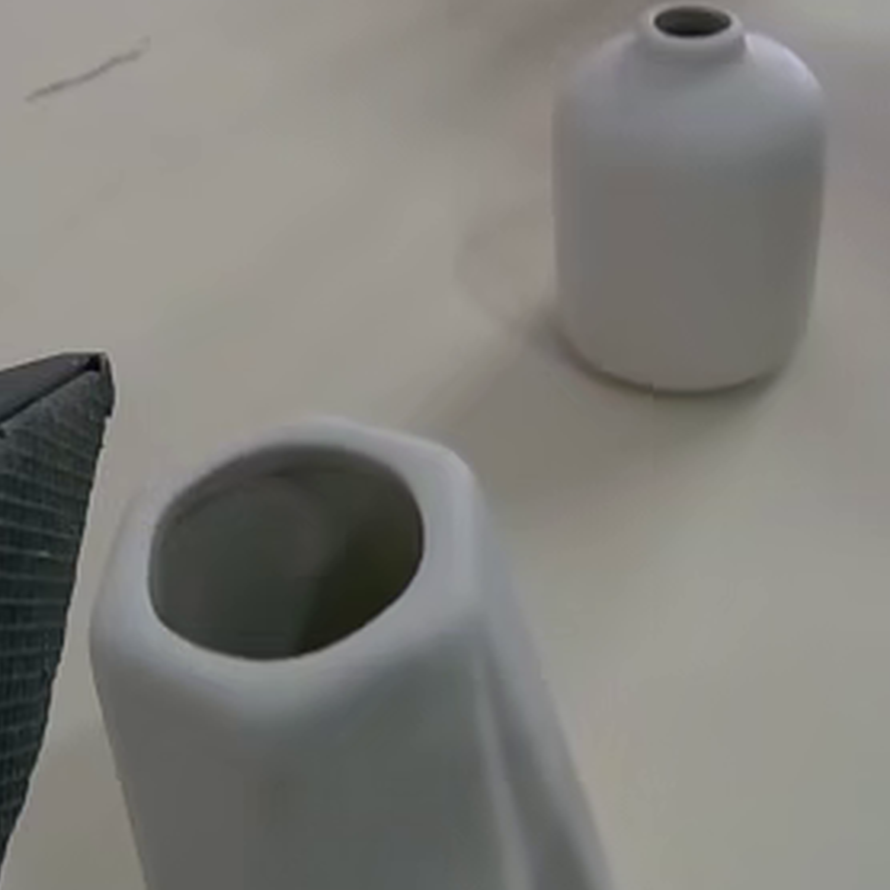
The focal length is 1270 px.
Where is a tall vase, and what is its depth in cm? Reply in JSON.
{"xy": [350, 798], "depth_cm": 13.1}
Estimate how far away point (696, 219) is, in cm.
29.0
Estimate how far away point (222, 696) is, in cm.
12.7
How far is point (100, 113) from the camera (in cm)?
46.8
